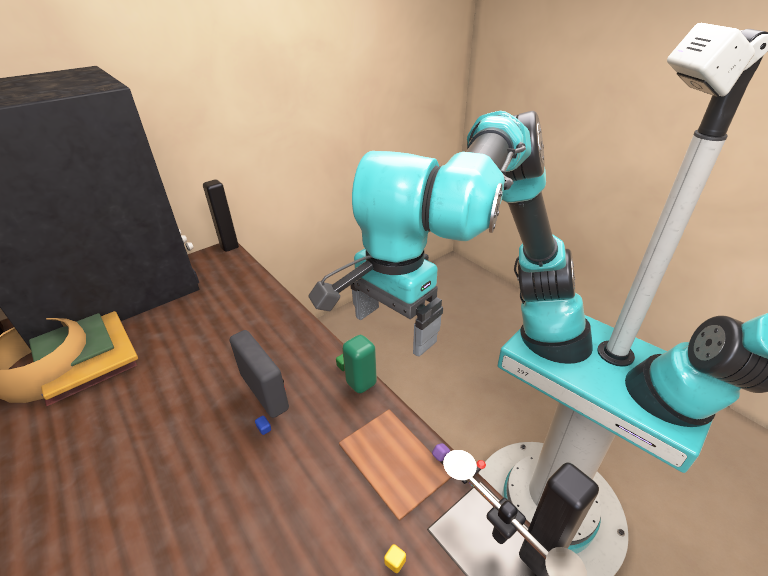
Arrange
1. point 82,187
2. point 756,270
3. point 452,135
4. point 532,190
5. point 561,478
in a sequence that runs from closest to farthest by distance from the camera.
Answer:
1. point 561,478
2. point 532,190
3. point 82,187
4. point 756,270
5. point 452,135

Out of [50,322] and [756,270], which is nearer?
[50,322]

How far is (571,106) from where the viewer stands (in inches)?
79.54

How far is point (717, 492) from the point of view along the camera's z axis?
66.42 inches

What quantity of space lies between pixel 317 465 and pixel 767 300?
1850 millimetres

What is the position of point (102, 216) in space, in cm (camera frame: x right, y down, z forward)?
(-76.7, -19.5, 118.8)

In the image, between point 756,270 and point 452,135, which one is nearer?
point 756,270

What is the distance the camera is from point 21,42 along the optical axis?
1.246 m

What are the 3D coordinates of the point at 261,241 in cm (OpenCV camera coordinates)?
(-57.9, -22.0, 205.9)

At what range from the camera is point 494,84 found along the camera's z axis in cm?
229.5

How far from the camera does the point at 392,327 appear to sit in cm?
246.7

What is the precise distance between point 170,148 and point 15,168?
2.123 ft

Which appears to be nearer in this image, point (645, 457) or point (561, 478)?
point (561, 478)

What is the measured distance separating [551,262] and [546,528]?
22.47 inches

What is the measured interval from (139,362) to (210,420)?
32.5 cm

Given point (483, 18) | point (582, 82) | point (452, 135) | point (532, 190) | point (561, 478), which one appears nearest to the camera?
point (561, 478)

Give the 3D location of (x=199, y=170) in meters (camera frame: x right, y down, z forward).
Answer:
(-0.730, -0.465, 1.726)

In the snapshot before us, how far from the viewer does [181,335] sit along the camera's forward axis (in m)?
1.301

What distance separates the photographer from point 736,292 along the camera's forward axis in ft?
5.868

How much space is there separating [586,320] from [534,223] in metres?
0.430

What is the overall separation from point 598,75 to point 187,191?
1.791 metres

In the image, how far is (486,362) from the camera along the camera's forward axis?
224.3cm

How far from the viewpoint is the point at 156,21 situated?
1.418 metres
